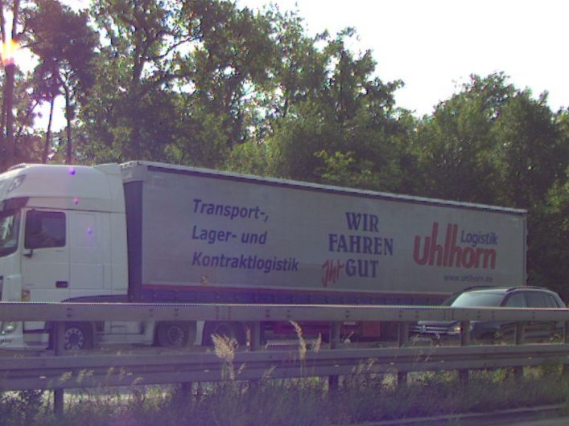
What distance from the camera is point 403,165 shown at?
194ft

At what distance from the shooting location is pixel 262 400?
8.60 m

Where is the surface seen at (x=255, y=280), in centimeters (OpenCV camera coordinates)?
(-68, 147, 1822)

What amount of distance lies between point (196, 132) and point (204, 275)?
72.3ft

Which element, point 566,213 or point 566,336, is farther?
point 566,213

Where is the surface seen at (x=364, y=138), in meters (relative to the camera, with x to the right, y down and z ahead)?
(5.03, -4.71, 56.15)

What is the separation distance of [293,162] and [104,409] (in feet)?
153

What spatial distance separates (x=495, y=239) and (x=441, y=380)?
1437cm

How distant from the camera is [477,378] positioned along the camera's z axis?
11.4 metres

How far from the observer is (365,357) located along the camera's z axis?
1040cm

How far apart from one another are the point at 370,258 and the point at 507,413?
34.0ft

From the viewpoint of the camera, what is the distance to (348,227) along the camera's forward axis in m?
20.5

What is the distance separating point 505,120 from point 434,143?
8.74 metres

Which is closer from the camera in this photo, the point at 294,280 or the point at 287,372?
the point at 287,372

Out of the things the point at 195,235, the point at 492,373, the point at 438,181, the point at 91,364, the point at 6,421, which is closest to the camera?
the point at 6,421

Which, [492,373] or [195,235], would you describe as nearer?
[492,373]

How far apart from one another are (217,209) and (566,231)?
49629 millimetres

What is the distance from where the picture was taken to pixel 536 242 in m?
26.3

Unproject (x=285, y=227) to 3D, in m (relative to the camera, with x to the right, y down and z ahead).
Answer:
(-0.02, 0.34, 19.02)

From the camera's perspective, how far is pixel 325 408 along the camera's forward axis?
29.4 ft

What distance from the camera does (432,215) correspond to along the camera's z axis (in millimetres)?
22708

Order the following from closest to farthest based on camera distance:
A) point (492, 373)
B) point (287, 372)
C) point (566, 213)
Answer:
point (287, 372)
point (492, 373)
point (566, 213)

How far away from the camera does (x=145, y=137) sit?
37577 millimetres
